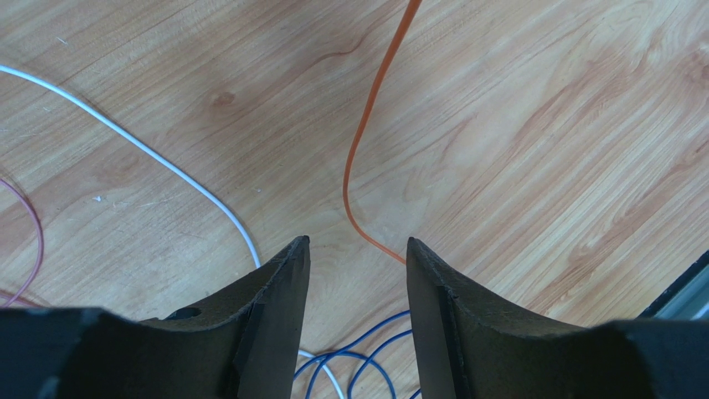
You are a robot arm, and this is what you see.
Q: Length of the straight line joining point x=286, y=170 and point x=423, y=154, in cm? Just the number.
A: 6.8
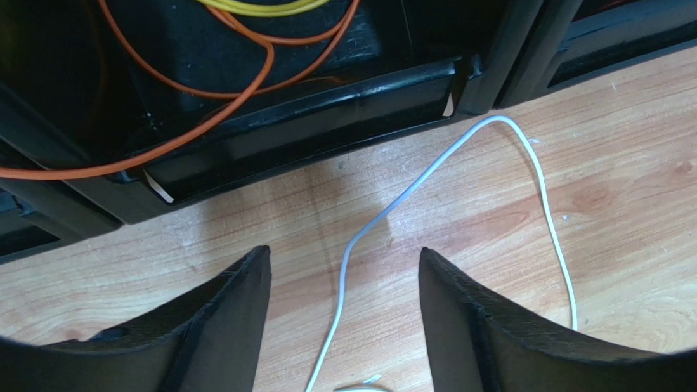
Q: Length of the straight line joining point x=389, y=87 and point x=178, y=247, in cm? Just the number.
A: 10.1
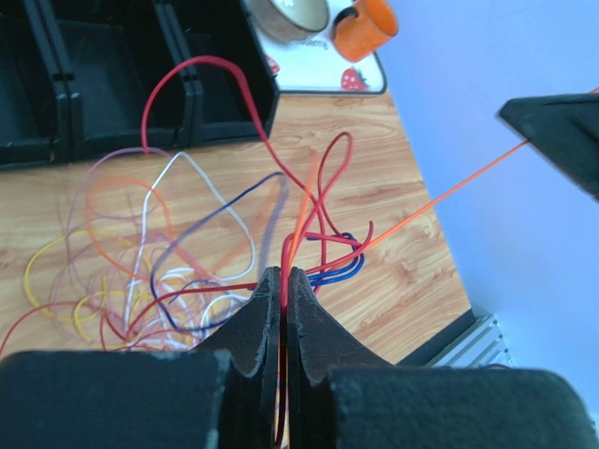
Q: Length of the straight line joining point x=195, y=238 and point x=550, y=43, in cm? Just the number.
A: 64.3
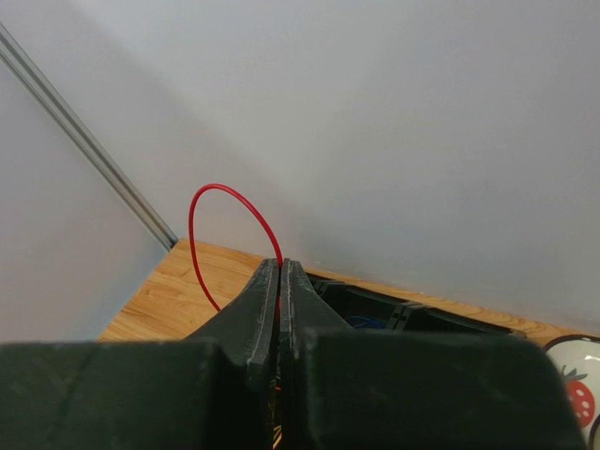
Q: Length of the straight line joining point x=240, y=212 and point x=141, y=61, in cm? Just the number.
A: 27.9
